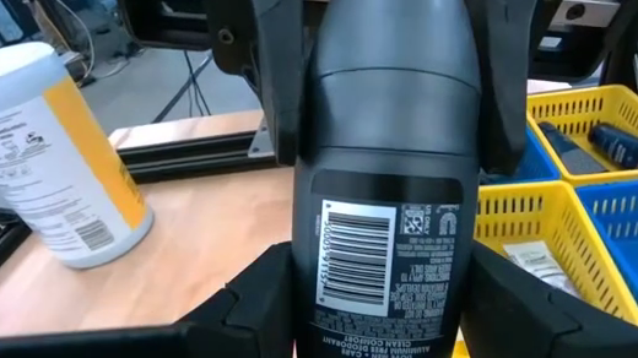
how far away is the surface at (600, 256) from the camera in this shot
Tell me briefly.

That's 25.2 cm.

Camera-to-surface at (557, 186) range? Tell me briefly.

30.8 cm.

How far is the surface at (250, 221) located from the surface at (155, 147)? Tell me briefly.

Looks like 23.9 cm.

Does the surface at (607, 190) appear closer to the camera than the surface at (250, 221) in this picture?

yep

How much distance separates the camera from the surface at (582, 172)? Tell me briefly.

It's roughly 37.6 cm from the lens.

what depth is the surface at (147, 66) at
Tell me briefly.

Depth: 382.3 cm.

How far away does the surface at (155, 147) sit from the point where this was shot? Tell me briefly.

59.2 cm.

